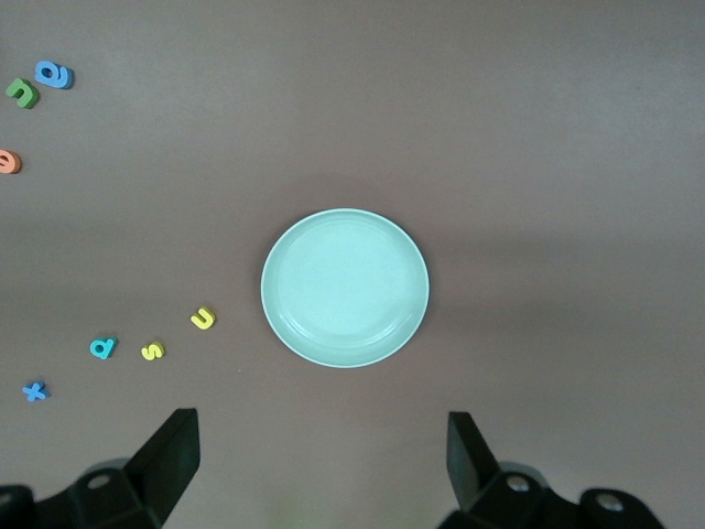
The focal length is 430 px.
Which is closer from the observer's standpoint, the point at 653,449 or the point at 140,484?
the point at 140,484

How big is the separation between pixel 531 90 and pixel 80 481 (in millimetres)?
509

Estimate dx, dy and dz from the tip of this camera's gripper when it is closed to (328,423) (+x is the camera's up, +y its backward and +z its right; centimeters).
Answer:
(-15.5, -41.6, -2.5)

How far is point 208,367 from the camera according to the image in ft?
1.82

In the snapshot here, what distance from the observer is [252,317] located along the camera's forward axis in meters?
0.54

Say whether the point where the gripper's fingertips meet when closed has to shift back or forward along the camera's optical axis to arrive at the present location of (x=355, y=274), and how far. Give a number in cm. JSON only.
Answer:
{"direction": "forward", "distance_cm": 35.5}

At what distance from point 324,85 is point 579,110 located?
0.28 metres

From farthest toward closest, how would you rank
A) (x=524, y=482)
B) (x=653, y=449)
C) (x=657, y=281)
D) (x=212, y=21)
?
(x=653, y=449)
(x=657, y=281)
(x=212, y=21)
(x=524, y=482)

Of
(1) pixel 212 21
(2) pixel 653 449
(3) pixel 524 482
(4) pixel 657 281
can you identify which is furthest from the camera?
(2) pixel 653 449

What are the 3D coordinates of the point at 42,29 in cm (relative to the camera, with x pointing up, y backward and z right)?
(25.2, -45.0, -33.3)

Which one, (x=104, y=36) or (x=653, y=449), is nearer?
(x=104, y=36)

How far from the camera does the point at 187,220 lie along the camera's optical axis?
50.3 centimetres

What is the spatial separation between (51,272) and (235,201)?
0.25m

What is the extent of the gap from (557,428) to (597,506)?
56.2cm

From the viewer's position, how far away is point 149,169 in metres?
0.49

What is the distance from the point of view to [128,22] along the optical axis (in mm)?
448

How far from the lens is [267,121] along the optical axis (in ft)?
1.55

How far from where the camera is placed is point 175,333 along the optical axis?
1.780ft

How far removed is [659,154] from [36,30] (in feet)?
2.29

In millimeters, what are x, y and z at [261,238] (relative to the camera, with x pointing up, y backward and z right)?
(33, -510, -112)

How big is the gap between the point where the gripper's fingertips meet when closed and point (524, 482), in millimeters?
81

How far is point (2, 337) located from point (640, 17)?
838 mm

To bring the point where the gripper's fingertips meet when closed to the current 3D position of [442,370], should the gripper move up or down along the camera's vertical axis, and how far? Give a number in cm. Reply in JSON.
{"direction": "down", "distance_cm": 7.7}

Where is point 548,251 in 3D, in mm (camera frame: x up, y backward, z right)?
(18, -515, 234)

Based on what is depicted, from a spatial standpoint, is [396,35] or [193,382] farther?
[193,382]

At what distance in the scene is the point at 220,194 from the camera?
1.624ft

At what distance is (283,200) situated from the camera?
0.50 m
